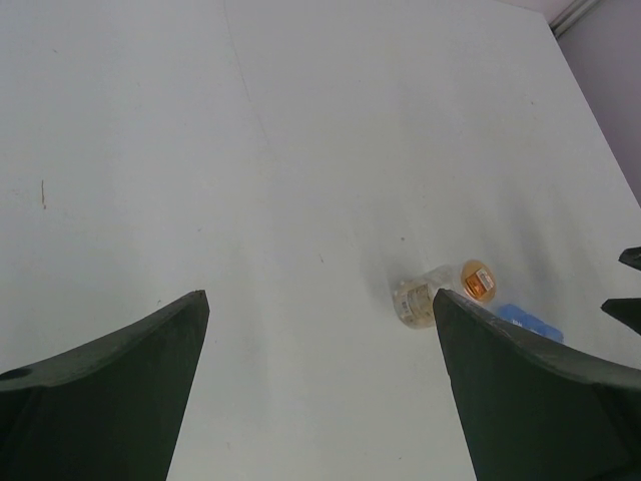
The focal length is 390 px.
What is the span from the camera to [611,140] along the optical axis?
2.480 ft

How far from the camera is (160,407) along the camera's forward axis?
10.8 cm

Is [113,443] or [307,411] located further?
[307,411]

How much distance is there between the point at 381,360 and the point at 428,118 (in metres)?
0.33

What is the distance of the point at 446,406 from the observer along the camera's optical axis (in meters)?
0.38

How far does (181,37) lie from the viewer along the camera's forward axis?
1.348 ft

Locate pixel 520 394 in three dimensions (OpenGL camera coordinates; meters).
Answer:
(0.044, -0.033, -0.086)

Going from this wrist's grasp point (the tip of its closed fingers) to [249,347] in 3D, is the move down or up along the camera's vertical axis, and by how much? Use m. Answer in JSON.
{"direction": "down", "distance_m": 0.069}

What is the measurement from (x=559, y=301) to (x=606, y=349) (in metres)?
0.09

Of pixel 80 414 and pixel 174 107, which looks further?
pixel 174 107

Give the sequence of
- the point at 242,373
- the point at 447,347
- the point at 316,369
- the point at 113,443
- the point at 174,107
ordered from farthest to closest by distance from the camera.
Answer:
the point at 174,107 > the point at 316,369 > the point at 242,373 > the point at 447,347 > the point at 113,443

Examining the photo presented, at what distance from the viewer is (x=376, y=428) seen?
13.64 inches

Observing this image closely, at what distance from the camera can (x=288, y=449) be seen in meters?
0.31

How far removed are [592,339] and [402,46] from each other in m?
0.47

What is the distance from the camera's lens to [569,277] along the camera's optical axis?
529 millimetres

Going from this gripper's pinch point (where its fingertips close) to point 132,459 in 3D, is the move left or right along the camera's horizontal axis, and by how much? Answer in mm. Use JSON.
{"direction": "left", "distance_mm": 44}

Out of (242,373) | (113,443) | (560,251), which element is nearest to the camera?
(113,443)

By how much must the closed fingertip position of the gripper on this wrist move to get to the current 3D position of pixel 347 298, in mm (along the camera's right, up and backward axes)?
(24, -35, -231)

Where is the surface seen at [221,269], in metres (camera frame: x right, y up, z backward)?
(-0.089, -0.022, -0.341)

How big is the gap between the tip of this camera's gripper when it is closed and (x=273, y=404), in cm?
20.8

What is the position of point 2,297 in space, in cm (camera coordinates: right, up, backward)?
(-22.5, -3.7, -27.1)

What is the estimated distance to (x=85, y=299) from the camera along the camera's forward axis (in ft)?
0.95

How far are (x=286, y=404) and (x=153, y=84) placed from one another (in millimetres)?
322

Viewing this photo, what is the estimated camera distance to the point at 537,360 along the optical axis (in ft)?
0.27

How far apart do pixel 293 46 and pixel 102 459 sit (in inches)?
19.02

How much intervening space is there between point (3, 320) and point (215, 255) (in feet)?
0.50

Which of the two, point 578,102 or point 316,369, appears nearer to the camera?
point 316,369
